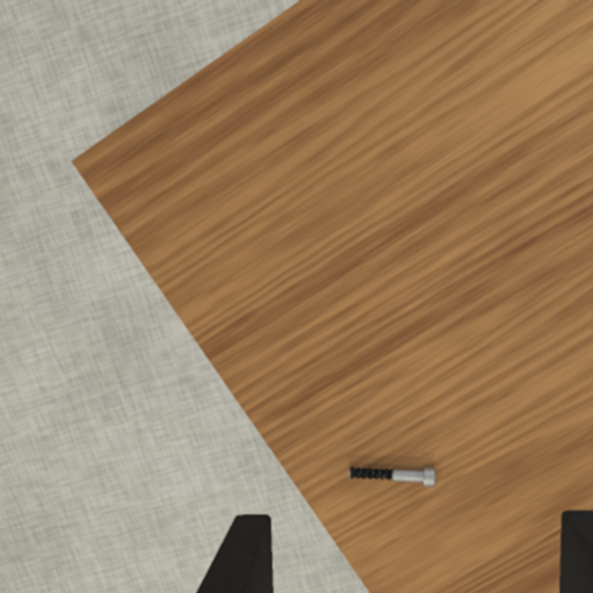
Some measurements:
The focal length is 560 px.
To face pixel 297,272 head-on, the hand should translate 5.4 cm to the left and 6.3 cm up.
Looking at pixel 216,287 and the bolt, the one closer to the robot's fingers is the bolt.
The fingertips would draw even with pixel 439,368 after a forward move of 19.4 cm.
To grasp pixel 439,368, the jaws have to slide right.
